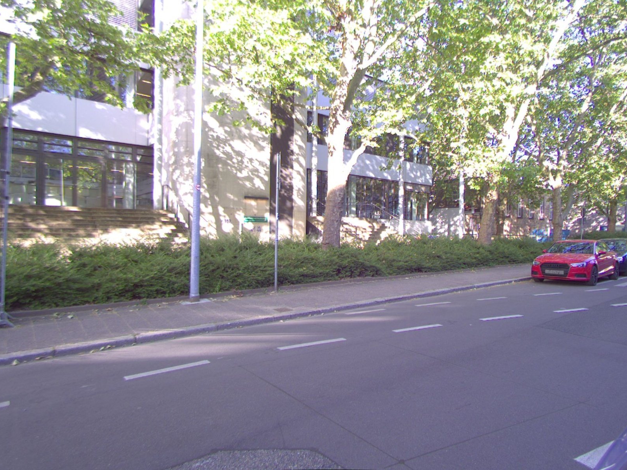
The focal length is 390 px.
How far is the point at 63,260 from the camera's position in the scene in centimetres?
775

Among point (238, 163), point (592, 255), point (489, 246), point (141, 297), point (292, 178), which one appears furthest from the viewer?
point (292, 178)

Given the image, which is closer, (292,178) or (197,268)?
(197,268)

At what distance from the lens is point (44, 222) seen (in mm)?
12960

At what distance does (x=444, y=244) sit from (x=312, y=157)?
939cm

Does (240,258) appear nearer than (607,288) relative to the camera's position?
Yes

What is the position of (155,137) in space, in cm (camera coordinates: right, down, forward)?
(-653, -388, 1639)

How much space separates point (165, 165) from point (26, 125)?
19.3 feet

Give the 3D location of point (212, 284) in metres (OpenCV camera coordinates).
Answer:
(-2.25, 1.06, 8.81)

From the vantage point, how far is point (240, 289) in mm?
8832

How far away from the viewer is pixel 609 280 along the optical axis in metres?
12.6

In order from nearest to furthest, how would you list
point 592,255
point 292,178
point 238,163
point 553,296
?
point 553,296
point 592,255
point 238,163
point 292,178

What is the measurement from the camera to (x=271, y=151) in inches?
736

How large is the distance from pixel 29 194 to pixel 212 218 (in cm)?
799

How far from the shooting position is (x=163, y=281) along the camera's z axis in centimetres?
812

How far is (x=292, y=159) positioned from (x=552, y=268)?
12.2 meters

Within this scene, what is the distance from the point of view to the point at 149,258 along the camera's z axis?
28.2 feet

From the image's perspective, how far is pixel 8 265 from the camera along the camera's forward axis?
22.8ft

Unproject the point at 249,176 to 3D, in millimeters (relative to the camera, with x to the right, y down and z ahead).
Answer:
(-2917, -2566, 17971)

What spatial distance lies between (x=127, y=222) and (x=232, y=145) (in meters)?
5.45

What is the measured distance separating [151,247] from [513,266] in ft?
46.1

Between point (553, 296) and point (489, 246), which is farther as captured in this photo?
point (489, 246)

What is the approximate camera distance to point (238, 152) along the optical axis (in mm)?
17599
